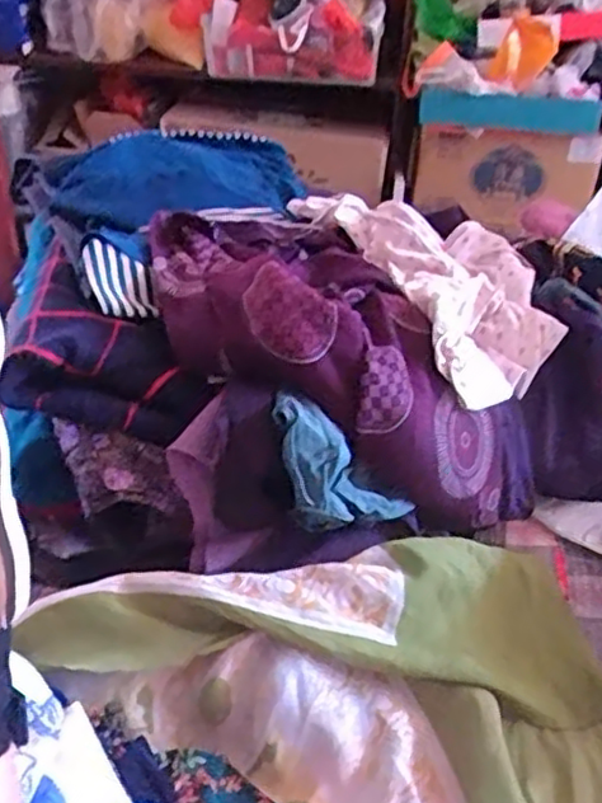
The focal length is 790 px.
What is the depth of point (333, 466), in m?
0.55
